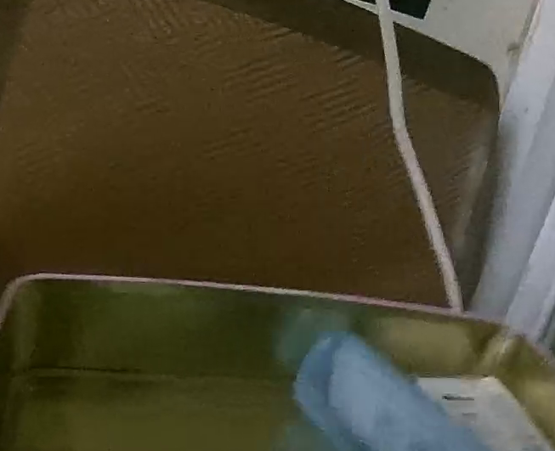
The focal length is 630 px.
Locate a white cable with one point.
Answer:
[397, 83]

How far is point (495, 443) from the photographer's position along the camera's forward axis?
0.961 ft

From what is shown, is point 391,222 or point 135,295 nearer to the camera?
point 135,295

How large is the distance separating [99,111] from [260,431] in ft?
0.63

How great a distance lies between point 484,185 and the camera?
422mm

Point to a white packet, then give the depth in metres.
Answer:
(507,429), 0.308 metres

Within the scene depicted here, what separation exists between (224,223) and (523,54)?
275 millimetres

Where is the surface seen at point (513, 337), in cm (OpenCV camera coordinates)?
(14.1, 6.4, 35.2)

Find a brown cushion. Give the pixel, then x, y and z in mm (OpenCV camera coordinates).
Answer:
[211, 123], at (-37, -58, 348)

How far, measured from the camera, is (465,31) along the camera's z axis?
438 millimetres

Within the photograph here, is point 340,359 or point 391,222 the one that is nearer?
point 340,359

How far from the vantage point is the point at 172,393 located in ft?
1.07

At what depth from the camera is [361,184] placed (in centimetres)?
38.4

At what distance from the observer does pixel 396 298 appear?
414 millimetres

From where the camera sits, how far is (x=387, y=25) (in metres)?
0.28

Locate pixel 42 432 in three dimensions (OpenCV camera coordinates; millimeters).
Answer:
(-116, 95, 277)

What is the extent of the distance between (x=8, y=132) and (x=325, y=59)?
18.0 centimetres

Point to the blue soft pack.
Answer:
(401, 442)

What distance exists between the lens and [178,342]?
32.5cm

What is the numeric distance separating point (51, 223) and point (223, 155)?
4.06 inches

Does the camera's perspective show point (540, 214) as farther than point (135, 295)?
Yes
